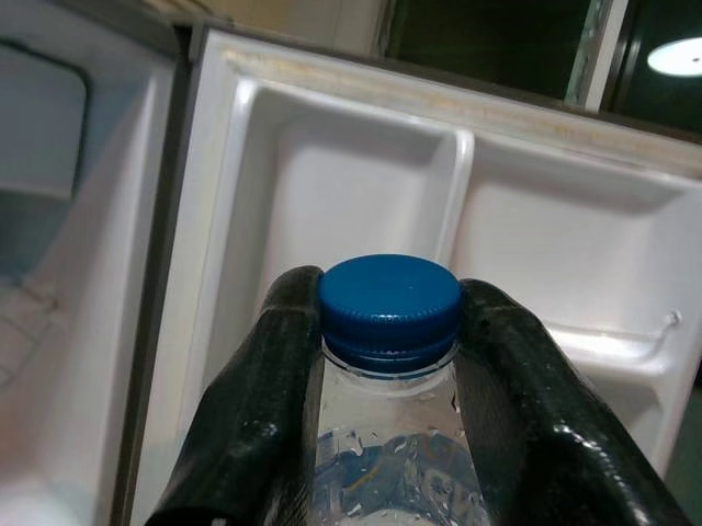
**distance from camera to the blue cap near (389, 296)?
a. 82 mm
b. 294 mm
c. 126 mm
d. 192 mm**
a. 82 mm

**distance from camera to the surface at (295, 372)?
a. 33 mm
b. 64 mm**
b. 64 mm

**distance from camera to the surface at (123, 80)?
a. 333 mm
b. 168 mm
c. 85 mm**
a. 333 mm

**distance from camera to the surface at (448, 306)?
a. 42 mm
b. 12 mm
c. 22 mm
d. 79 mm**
d. 79 mm

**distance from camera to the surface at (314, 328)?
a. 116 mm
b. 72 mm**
b. 72 mm

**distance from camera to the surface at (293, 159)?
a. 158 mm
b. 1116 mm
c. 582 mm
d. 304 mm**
d. 304 mm

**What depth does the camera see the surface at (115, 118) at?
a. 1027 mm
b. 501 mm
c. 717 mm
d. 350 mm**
d. 350 mm

